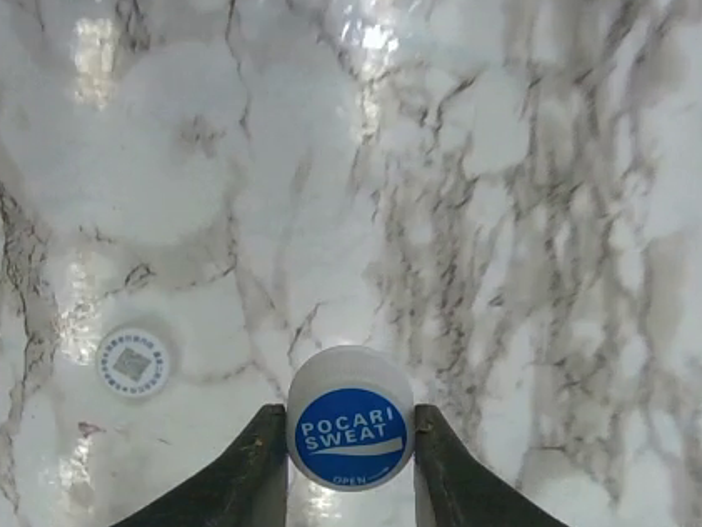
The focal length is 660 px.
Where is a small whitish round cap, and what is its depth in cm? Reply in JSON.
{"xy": [351, 432], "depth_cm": 13.6}
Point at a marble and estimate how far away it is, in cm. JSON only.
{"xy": [587, 174], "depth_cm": 28.2}
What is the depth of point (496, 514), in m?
0.084
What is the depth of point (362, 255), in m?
0.276
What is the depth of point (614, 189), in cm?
28.5
